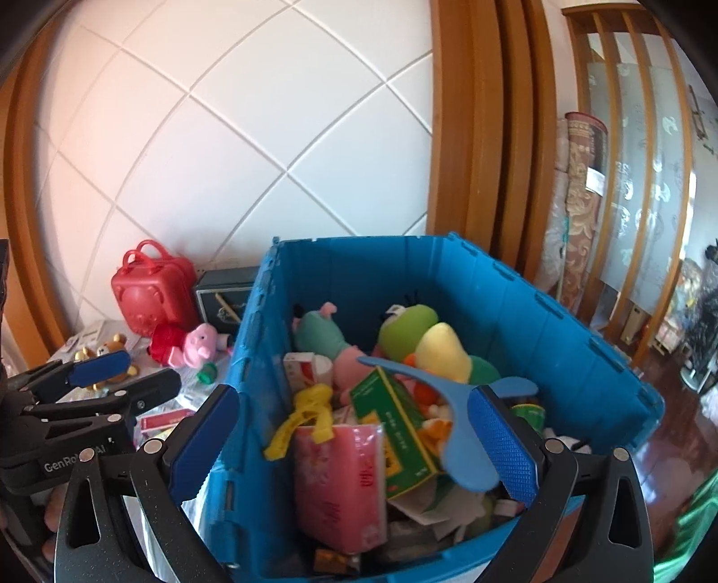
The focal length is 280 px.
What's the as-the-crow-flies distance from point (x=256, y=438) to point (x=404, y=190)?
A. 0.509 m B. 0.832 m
B. 0.832 m
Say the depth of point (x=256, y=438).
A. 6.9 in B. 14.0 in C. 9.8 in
A. 6.9 in
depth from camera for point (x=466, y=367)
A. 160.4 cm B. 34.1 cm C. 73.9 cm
B. 34.1 cm
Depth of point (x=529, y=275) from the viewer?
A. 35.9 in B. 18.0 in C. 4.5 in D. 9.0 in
A. 35.9 in
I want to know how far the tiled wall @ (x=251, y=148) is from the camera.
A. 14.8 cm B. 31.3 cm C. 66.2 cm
C. 66.2 cm
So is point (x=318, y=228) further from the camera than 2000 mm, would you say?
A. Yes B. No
B. No
